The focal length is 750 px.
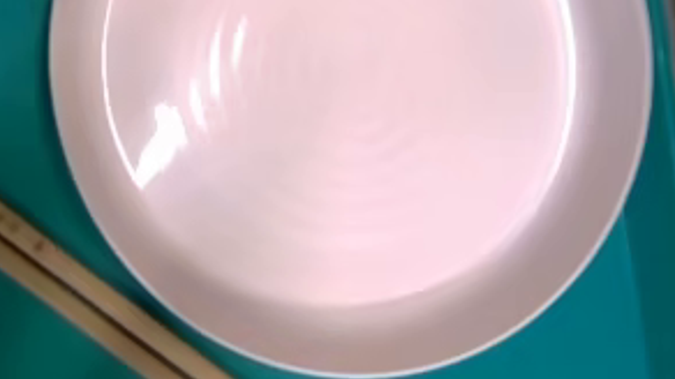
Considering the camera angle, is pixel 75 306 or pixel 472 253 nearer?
pixel 75 306

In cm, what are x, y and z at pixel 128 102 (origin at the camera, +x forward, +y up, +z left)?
(21.2, 2.5, 6.1)

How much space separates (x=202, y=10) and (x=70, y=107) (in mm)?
50

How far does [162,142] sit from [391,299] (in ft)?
0.284

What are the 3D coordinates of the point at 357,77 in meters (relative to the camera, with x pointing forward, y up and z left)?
(0.239, 0.035, -0.005)

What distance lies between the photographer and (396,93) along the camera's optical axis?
24.4 centimetres

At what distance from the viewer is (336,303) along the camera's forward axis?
23.7cm

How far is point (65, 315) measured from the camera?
212mm

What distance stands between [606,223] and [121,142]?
0.150 metres

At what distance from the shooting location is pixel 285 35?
231 mm

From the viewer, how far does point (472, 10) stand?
0.823 ft

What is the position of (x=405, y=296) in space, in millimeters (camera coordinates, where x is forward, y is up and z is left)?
(244, -33, -20)

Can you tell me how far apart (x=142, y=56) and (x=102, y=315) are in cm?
7.8

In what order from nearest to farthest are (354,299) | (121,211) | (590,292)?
1. (121,211)
2. (354,299)
3. (590,292)

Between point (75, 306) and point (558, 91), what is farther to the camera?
point (558, 91)

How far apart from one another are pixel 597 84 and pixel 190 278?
0.145 metres

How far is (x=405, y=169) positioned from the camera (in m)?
0.245

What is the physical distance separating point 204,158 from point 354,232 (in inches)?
2.08

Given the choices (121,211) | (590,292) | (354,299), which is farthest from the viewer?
(590,292)

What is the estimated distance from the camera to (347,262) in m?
0.239

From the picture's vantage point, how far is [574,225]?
25.1 cm

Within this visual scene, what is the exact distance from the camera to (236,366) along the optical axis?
0.233 metres

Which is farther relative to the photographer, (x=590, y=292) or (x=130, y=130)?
(x=590, y=292)
